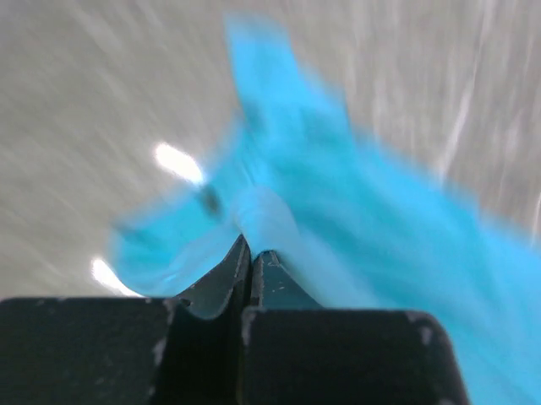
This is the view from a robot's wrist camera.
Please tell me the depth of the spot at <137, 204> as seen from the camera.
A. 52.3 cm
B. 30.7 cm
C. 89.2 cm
B. 30.7 cm

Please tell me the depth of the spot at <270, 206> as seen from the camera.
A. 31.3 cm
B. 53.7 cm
A. 31.3 cm

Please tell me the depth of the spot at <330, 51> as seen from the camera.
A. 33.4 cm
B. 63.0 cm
A. 33.4 cm

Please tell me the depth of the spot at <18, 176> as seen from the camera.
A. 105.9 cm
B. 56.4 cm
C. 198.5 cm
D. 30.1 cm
D. 30.1 cm

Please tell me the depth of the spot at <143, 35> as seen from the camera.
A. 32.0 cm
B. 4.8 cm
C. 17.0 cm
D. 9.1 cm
A. 32.0 cm

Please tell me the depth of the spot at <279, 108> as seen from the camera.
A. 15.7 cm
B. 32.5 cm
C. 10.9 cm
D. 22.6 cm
B. 32.5 cm

